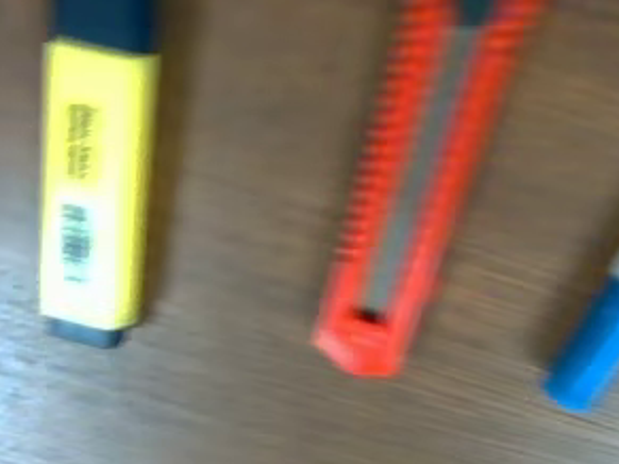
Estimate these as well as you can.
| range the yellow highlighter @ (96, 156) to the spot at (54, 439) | 10 centimetres |
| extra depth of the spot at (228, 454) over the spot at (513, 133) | 5 centimetres |
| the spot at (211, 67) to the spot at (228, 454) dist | 12 centimetres |
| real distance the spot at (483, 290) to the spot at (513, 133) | 4 centimetres |
